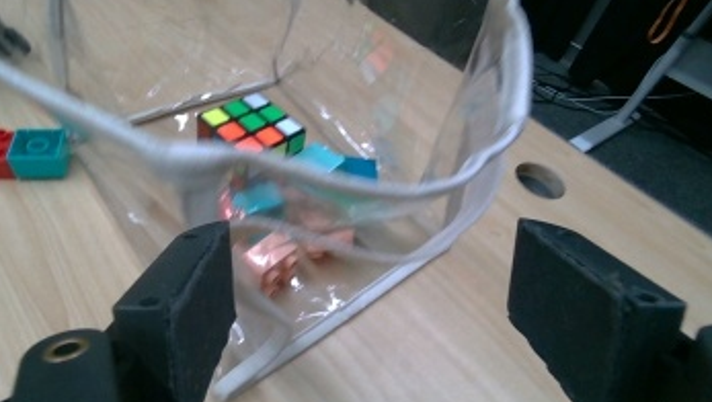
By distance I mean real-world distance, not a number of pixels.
distance between the spot at pixel (204, 107) and the spot at pixel (546, 58) ... 210.9 centimetres
viewer distance to the spot at pixel (557, 85) ... 199.7 centimetres
range to the spot at pixel (253, 308) ... 26.0 centimetres
closest to lens, the spot at pixel (653, 327) or the spot at pixel (204, 107) ... the spot at pixel (653, 327)
camera depth of the spot at pixel (565, 93) ... 195.2 centimetres
the spot at pixel (665, 318) distance from viewpoint ... 6.5 centimetres
the spot at pixel (546, 58) camera depth ... 215.1 centimetres
the spot at pixel (557, 85) distance from the spot at pixel (565, 93) ... 6.6 centimetres
